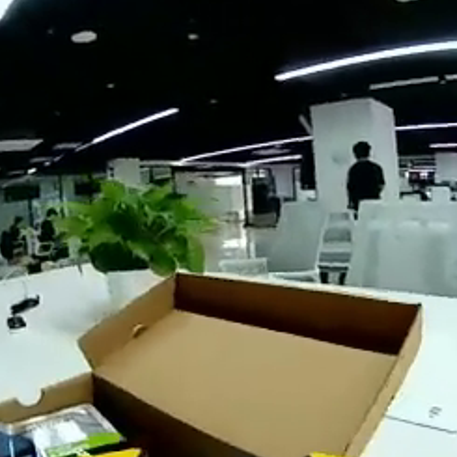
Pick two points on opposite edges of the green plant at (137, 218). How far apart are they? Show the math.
Physical size ≈ 17.1 cm
Endpoints: (134, 269), (139, 191)
Apparent size = √((139 − 134)² + (269 − 191)²) = 78 px
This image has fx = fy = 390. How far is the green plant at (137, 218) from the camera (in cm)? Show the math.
Distance from the camera = focal length × physical size / apparent size = 390 × 17.1 / 78 = 85.5 cm
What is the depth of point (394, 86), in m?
4.265
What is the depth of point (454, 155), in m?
4.794
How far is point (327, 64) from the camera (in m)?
3.562
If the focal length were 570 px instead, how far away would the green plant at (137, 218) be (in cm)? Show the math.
Distance from the camera = focal length × physical size / apparent size = 570 × 17.1 / 78 = 125.0 cm
